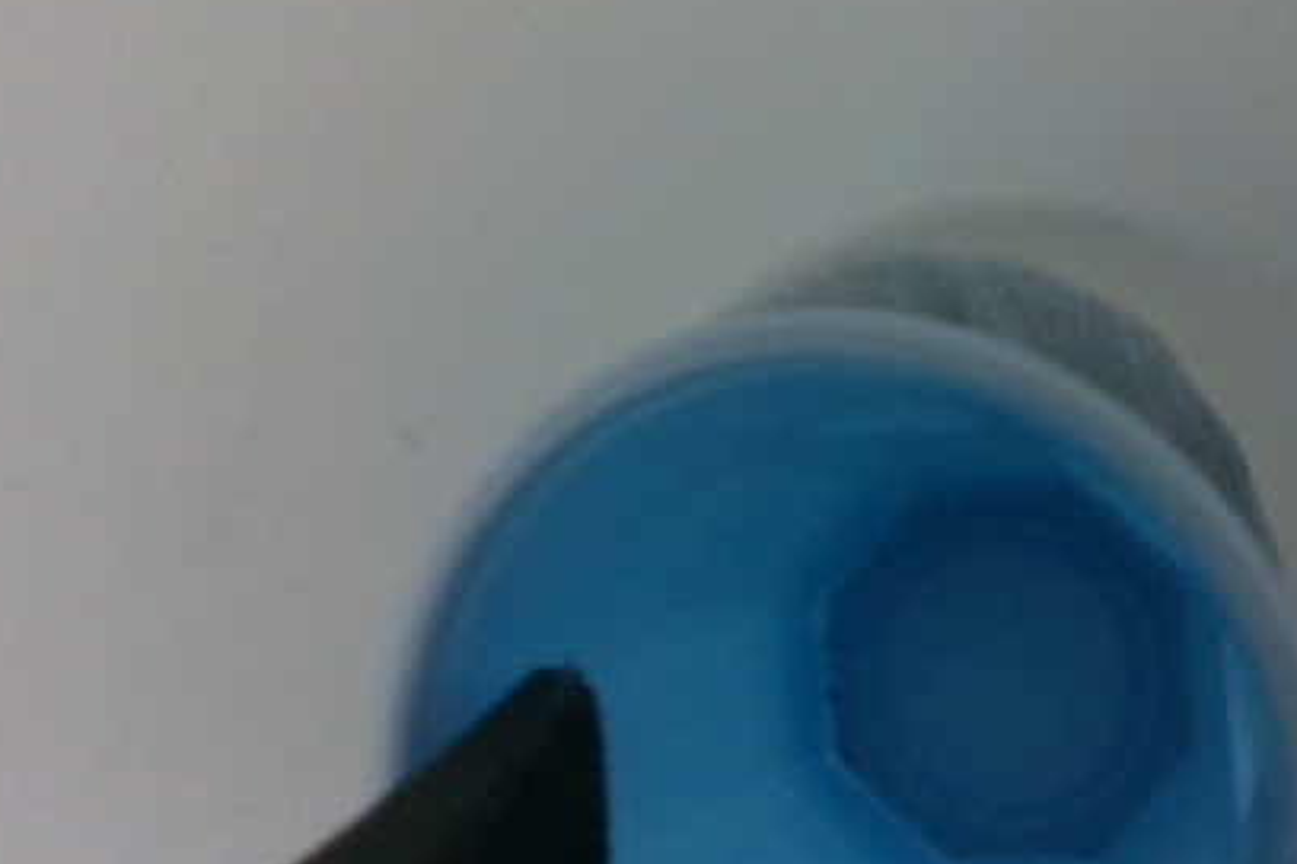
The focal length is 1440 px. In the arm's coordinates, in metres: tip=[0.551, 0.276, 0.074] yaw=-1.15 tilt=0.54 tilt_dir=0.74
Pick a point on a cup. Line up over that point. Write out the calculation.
Cup: at (903, 674)
Going straight down, the gripper lands at: (1007, 749)
Offset right in the image ≈ -0.012 m
Offset up in the image ≈ 0.009 m
Image right, in the arm's axes = (cos(yaw), sin(yaw)) = (cos(-1.15), sin(-1.15)) = (0.408, -0.913)
Image up, in the arm's axes = (-sin(yaw), cos(yaw)) = (0.913, 0.408)
Move = offset right * image right + offset up * image up = -0.012 * (0.408, -0.913) + 0.009 * (0.913, 0.408) = (0.003, 0.015) m
New position = tip + move = (0.551, 0.276) + (0.003, 0.015) = (0.554, 0.291) m
Length of the move = sqrt(0.003^2 + 0.015^2) = 0.015 m
Lined up before moving (within 0.02 m)? 0.015 < 0.02, so yes
